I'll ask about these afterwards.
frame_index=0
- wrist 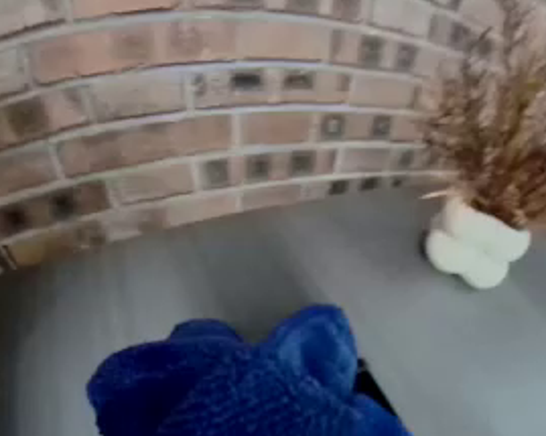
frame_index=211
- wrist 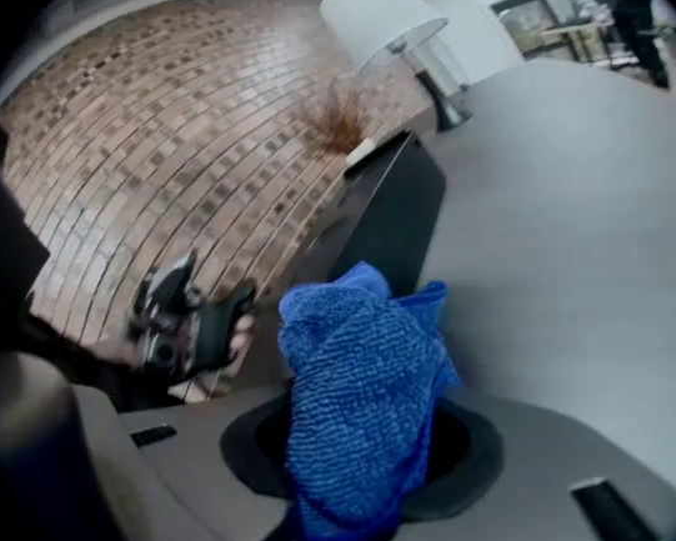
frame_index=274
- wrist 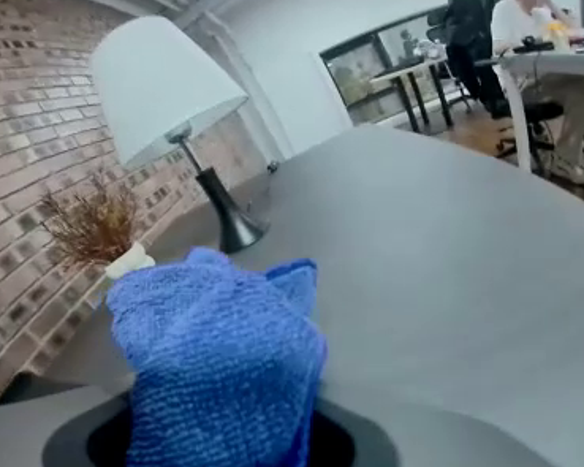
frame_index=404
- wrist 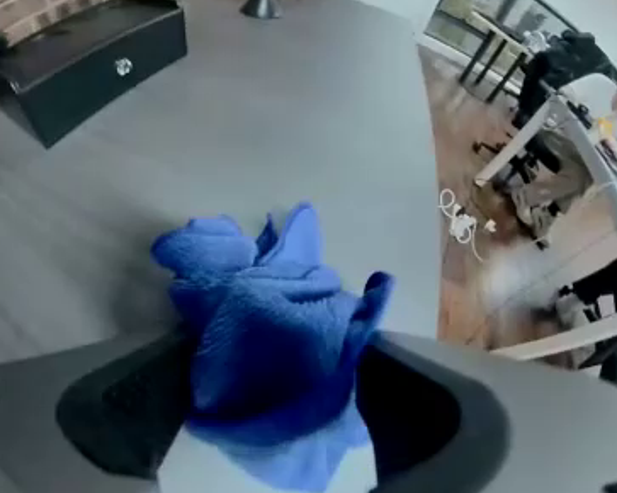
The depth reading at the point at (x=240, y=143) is 10 in.
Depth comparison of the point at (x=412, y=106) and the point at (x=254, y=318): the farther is the point at (x=412, y=106).
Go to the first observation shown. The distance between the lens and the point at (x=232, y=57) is 15 in.
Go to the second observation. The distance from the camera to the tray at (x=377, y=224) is 6 in.
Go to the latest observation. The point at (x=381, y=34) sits 20 in from the camera.
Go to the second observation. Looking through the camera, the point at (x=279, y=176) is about 26 in away.
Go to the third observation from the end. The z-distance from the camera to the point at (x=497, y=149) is 7 in.
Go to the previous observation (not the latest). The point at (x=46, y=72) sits 21 in from the camera.
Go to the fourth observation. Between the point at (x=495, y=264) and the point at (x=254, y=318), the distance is 66 in.
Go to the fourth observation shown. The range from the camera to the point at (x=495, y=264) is 53 in.
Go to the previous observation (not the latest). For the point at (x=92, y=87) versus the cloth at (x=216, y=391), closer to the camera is the cloth at (x=216, y=391).
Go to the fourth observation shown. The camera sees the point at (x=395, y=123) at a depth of 13 in.
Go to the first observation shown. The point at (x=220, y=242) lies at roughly 13 in from the camera.
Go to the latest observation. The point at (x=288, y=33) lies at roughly 16 in from the camera.
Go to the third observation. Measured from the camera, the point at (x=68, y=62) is 26 in away.
